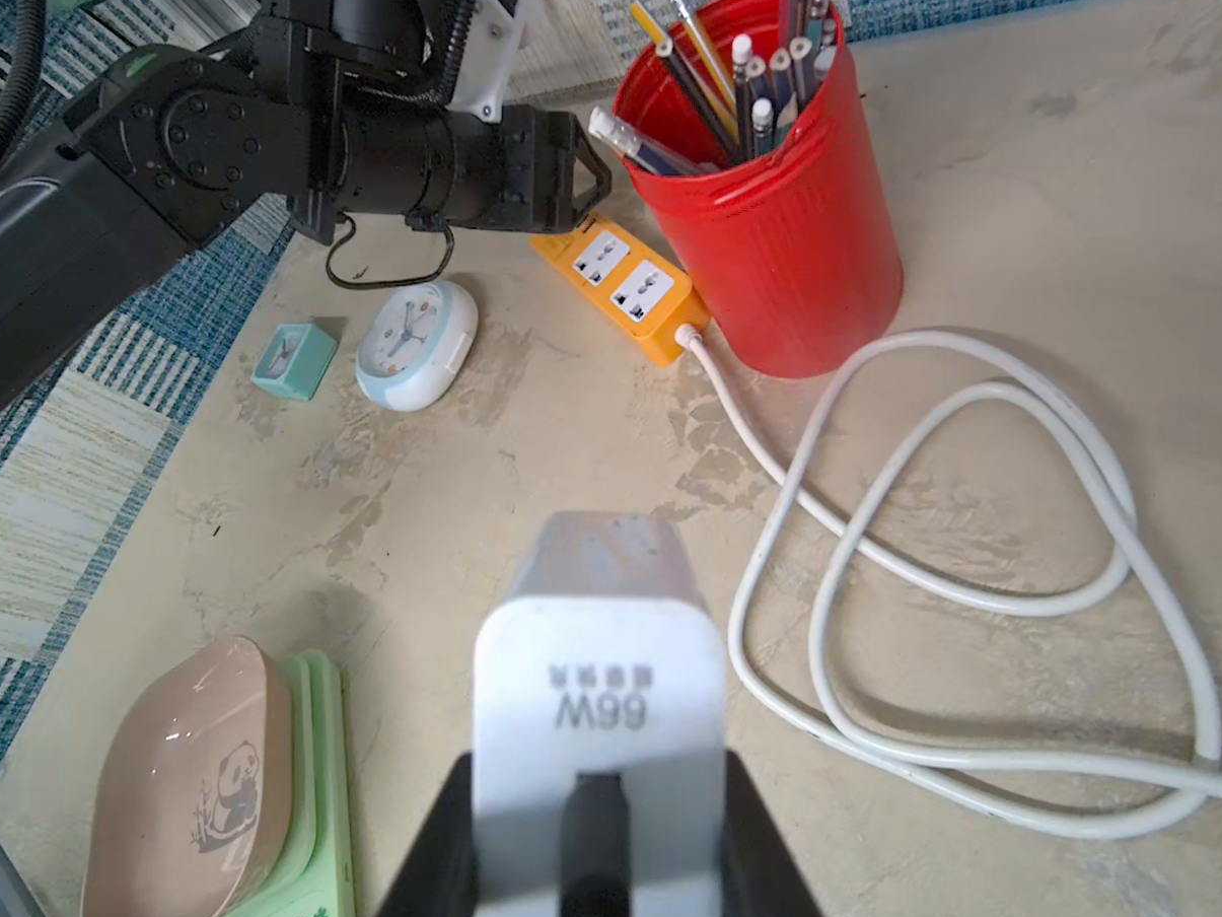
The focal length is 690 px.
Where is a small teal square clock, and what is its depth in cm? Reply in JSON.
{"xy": [302, 348], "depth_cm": 61.6}
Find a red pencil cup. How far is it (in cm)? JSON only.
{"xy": [782, 229], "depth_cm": 29.8}
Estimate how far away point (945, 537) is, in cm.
31.8
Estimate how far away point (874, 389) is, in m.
0.367
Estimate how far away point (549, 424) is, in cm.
47.1
